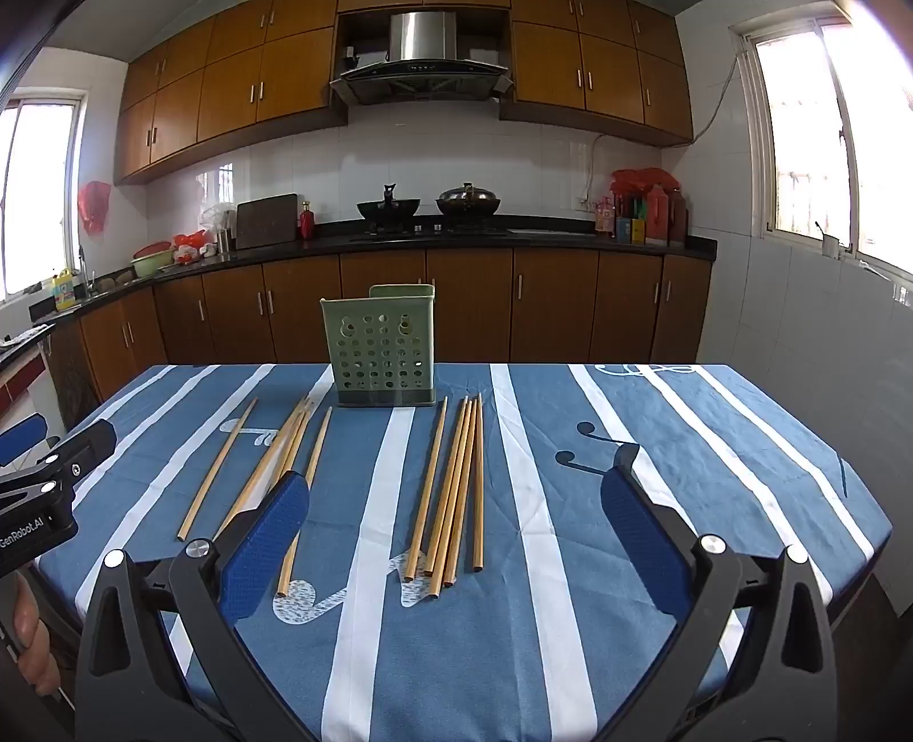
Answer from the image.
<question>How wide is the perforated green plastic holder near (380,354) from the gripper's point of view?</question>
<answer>Approximately 13.2cm</answer>
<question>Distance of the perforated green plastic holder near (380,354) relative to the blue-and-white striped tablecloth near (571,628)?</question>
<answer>Approximately 35.5cm</answer>
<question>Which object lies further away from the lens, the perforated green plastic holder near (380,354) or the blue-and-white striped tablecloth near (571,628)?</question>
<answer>The perforated green plastic holder</answer>
